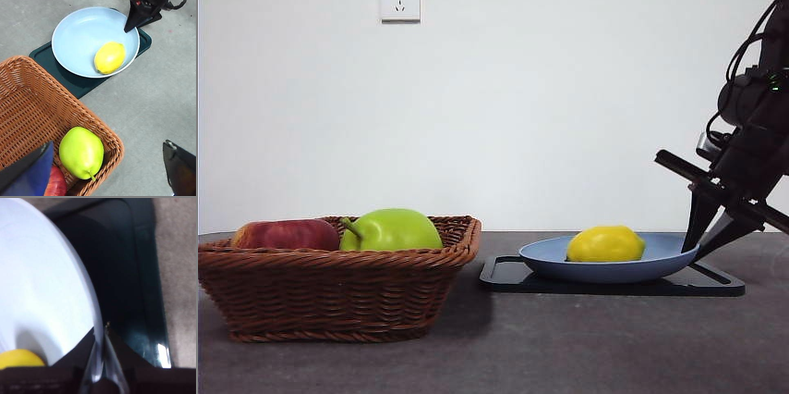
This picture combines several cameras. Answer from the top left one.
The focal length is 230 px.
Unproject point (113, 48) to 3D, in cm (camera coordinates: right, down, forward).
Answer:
(3.2, -10.5, 48.2)

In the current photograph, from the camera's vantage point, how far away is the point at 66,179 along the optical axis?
1.311 ft

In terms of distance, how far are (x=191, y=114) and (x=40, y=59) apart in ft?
1.17

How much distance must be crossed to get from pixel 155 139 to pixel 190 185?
0.36m

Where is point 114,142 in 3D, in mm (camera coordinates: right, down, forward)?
(27, 74, 380)

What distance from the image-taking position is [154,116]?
47.3 cm

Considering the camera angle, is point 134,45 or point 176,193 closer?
point 176,193

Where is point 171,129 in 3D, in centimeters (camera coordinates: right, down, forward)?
(15.0, 6.4, 45.9)

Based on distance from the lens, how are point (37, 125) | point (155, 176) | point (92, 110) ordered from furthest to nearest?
point (92, 110) → point (37, 125) → point (155, 176)

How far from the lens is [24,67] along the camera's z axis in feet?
1.54

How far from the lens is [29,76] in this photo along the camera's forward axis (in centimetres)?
47.4

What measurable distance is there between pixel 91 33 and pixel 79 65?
0.10m

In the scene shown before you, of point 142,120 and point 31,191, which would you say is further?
point 142,120

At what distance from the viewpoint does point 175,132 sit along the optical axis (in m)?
0.46

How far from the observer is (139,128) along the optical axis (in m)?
0.46

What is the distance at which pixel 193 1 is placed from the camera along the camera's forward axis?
0.66m

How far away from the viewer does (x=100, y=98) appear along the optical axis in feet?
1.62

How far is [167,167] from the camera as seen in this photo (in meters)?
0.12

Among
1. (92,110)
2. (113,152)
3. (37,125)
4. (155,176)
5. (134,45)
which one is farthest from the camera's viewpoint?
(134,45)

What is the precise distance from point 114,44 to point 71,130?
21.2cm

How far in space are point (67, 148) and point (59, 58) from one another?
226 mm

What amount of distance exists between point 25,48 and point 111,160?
13.81 inches

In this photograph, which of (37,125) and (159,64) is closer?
(37,125)
